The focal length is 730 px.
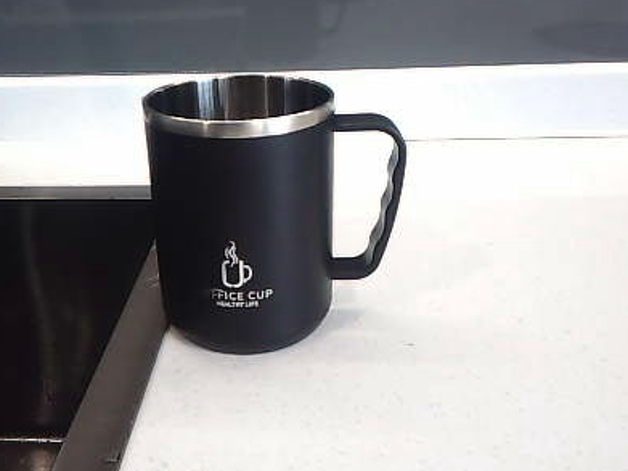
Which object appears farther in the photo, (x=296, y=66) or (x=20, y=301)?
(x=296, y=66)

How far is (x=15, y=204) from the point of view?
0.48m

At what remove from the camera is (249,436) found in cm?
28.0

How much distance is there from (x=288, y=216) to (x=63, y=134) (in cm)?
37.0

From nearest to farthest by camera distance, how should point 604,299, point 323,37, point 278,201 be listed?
point 278,201 → point 604,299 → point 323,37

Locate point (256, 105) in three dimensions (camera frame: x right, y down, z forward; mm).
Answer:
(-27, -62, 344)

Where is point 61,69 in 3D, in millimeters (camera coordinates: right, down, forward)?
(-213, -140, 599)

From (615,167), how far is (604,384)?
279 millimetres

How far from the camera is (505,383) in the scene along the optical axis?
12.41 inches

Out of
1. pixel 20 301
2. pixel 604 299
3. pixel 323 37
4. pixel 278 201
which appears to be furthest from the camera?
pixel 323 37

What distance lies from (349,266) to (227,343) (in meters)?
0.07

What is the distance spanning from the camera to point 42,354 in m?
0.53

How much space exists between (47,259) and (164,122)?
251 mm

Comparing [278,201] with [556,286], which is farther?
[556,286]

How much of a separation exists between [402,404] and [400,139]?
0.11 m

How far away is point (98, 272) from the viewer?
1.642 feet

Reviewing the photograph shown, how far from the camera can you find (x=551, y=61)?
60.7 centimetres

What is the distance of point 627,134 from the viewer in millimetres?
612

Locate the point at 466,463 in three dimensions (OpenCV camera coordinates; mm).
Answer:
(54, 82, 271)

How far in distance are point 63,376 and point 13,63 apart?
0.27 meters

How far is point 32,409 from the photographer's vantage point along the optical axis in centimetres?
55.0

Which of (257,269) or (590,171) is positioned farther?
(590,171)

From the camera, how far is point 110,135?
0.60 metres
